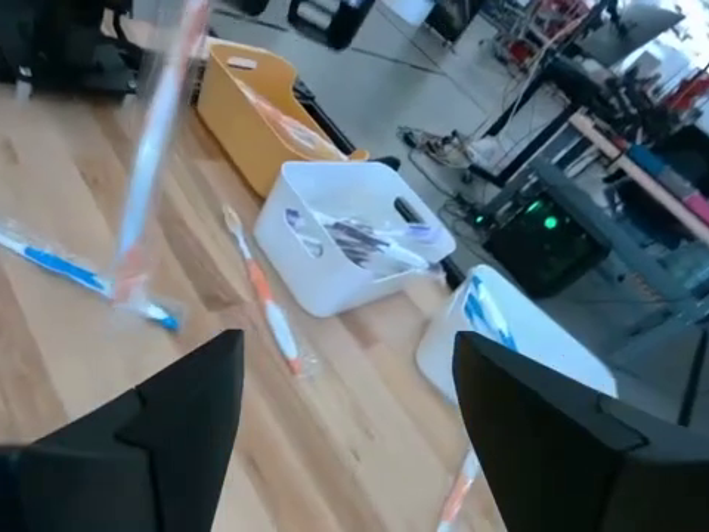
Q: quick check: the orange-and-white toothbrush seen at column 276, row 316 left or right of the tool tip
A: left
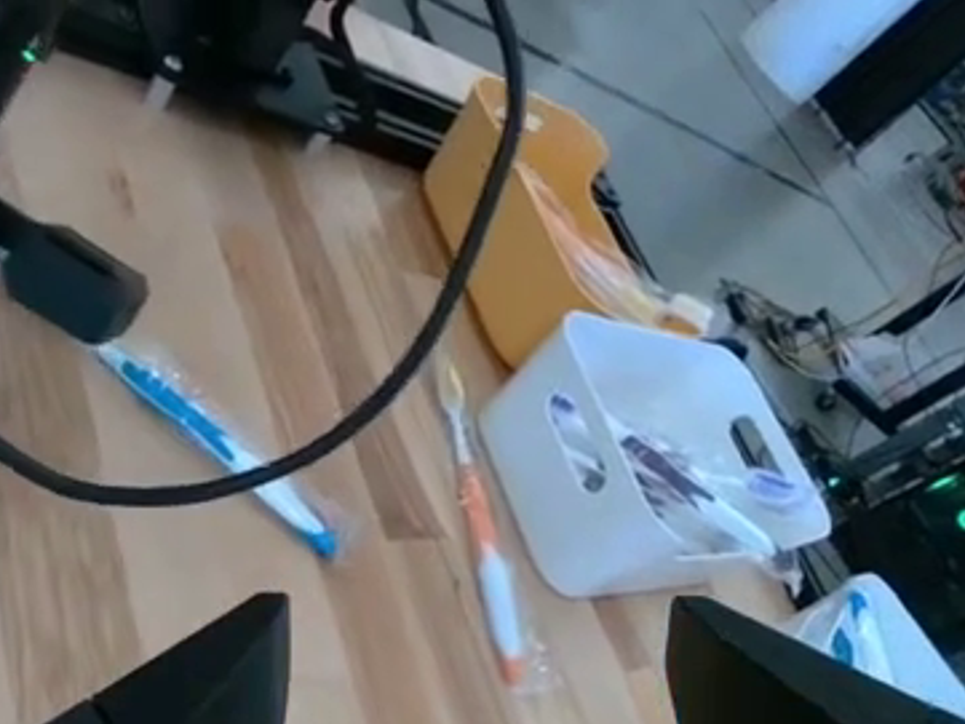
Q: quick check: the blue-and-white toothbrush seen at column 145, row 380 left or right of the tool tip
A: left
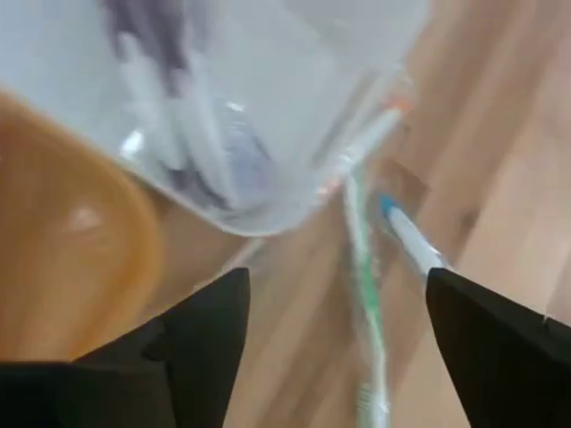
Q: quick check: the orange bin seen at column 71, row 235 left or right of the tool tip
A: left
